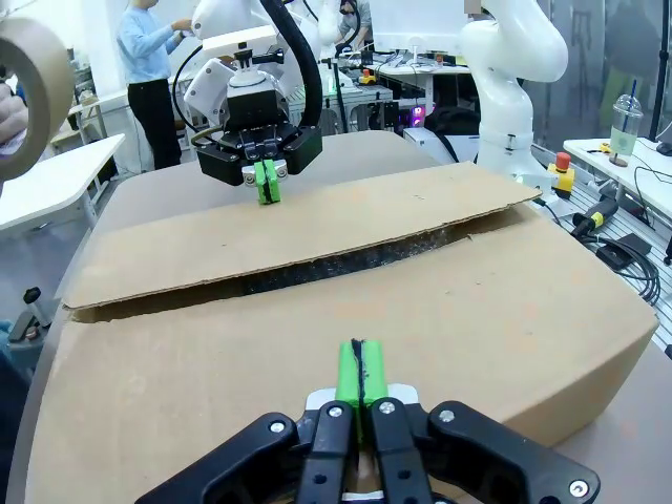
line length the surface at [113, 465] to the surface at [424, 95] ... 2475mm
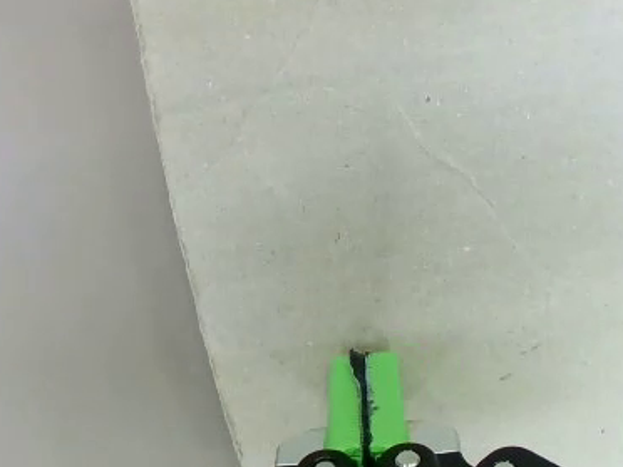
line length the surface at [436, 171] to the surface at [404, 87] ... 22mm
